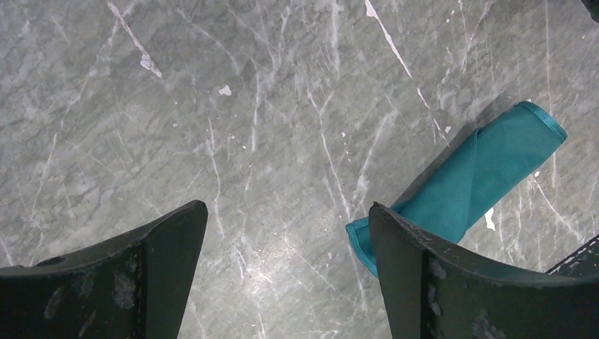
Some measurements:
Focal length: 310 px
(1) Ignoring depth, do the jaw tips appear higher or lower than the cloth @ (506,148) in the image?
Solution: Lower
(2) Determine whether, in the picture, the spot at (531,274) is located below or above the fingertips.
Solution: Below
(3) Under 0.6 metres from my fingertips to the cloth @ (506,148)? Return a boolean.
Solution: True
